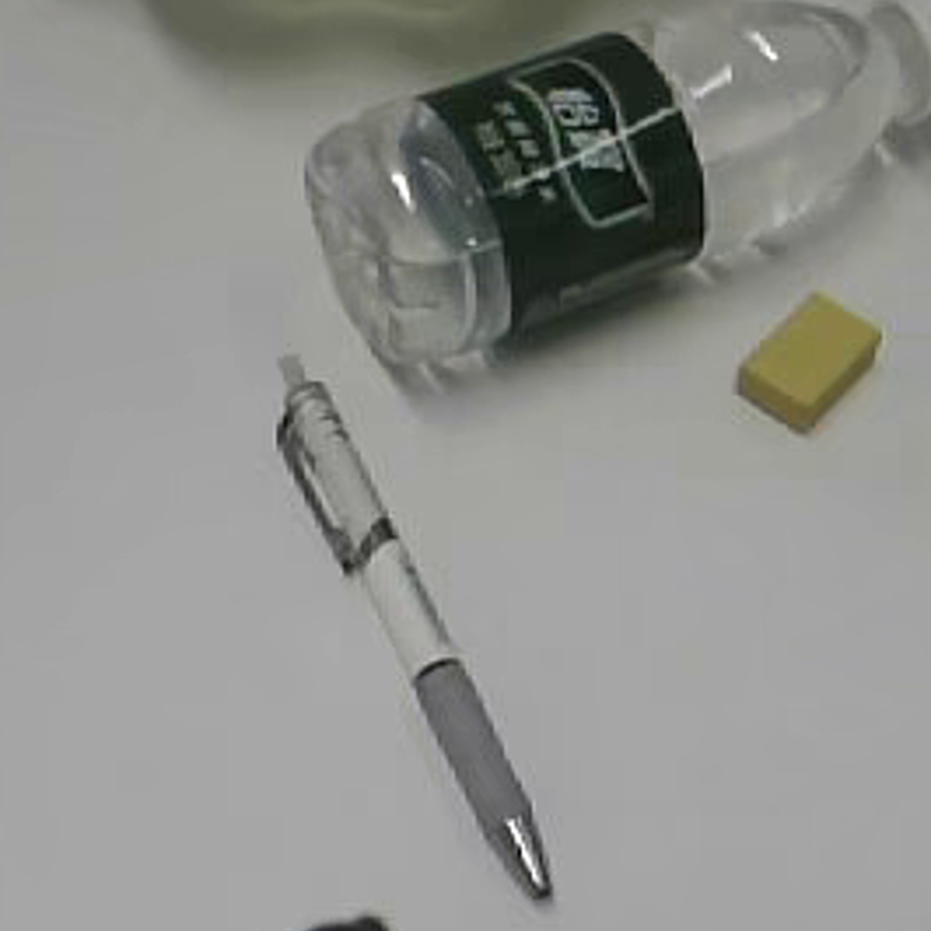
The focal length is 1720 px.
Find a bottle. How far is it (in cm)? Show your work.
Location: (484, 208)
Endpoints: (614, 33), (691, 262)
Span in pixels = √((691 - 614)² + (262 - 33)²) = 242 px
Actual span ≈ 5.6 cm
Distance = focal length · actual span / span in pixels = 1720 · 5.6 / 242 = 39.8 cm
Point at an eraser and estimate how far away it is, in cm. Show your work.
Location: (820, 351)
Endpoints: (776, 332), (844, 392)
Span in pixels = √((844 - 776)² + (392 - 332)²) = 91 px
Actual span ≈ 2.3 cm
Distance = focal length · actual span / span in pixels = 1720 · 2.3 / 91 = 43.5 cm
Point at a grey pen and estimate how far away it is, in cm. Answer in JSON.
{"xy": [313, 439], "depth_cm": 39.7}
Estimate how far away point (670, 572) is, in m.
0.394
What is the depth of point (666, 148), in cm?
40.0
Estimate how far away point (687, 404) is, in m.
0.421
